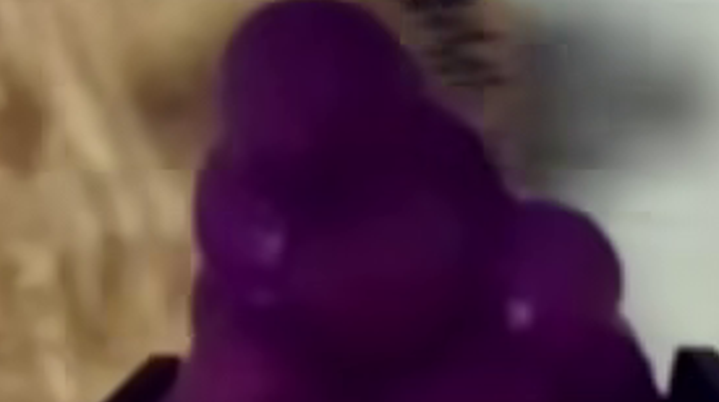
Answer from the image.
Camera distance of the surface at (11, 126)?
13.0 in
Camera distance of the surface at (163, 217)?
12.8 in
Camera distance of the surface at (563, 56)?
11.6 in
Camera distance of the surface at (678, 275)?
11.9 in
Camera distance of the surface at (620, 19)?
11.4 in
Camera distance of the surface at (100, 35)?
12.5 in
